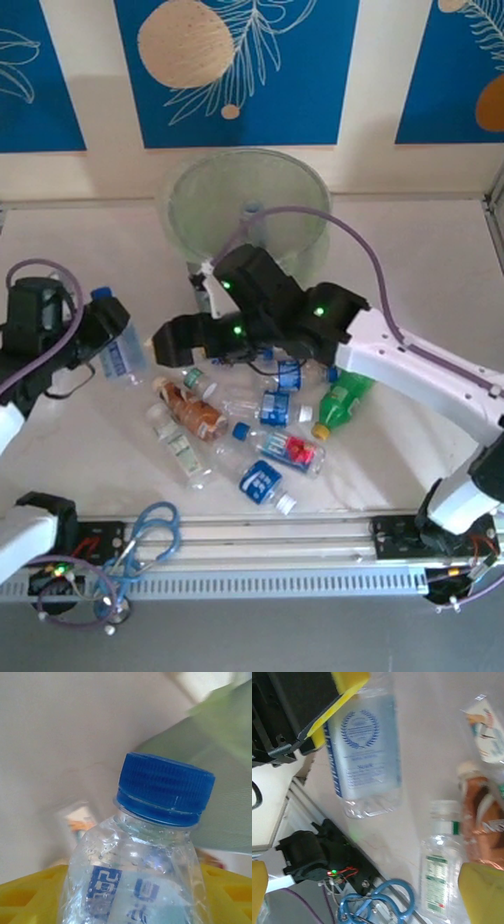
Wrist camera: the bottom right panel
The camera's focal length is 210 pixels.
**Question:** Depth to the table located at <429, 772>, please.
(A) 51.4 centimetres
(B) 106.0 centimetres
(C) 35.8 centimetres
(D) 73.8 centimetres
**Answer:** (C)

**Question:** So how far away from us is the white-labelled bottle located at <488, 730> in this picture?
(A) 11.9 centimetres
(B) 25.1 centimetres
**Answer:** (B)

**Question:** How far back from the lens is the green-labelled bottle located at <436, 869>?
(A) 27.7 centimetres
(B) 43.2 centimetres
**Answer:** (A)

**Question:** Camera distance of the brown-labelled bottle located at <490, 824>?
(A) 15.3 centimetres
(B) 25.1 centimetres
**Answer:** (B)

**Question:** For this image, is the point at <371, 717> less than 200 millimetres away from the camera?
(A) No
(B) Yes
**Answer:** (B)

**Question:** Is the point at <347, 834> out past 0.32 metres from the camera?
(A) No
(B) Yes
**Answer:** (B)

